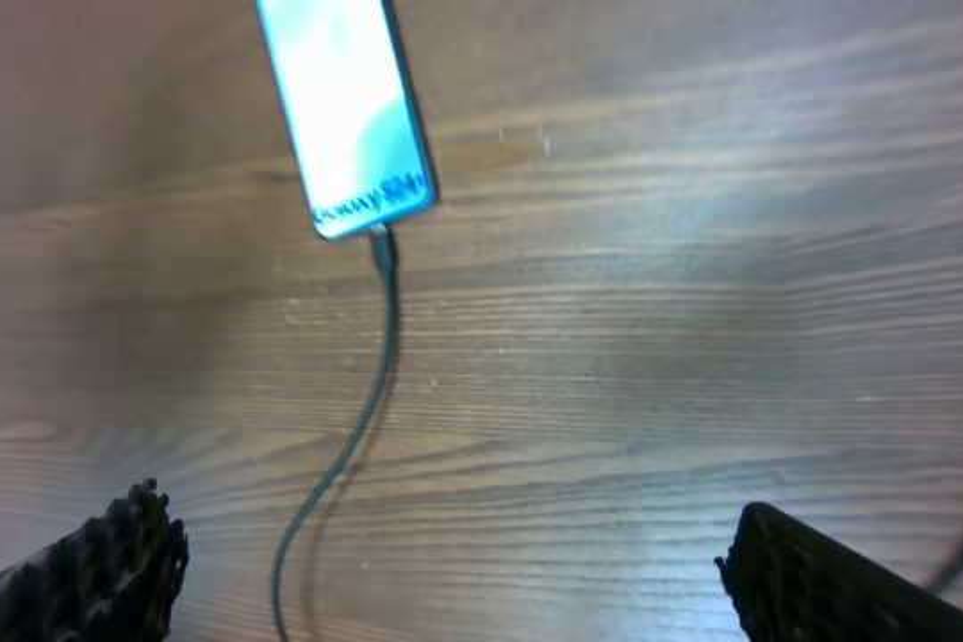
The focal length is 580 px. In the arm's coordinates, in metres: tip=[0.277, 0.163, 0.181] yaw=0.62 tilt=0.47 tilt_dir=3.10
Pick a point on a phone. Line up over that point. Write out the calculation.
Phone: pixel (330, 36)
Where the gripper would land: (618, 339)
Gap right in the picture ≈ -0.151 m
Gap up in the picture ≈ 0.148 m
Picture right, in the arm's axes = (cos(yaw), sin(yaw)) = (cos(0.62), sin(0.62)) = (0.814, 0.581)
Picture up, in the arm's axes = (-sin(yaw), cos(yaw)) = (-0.581, 0.814)
Move = gap right * picture right + gap up * picture up = -0.151 * (0.814, 0.581) + 0.148 * (-0.581, 0.814) = (-0.209, 0.033) m
New position = tip + move = (0.277, 0.163) + (-0.209, 0.033) = (0.068, 0.196) m
Distance to move = sqrt((-0.209)^2 + 0.033^2) = 0.212 m
Lined up before the move (within 0.02 m)? 0.212 >= 0.02, so no
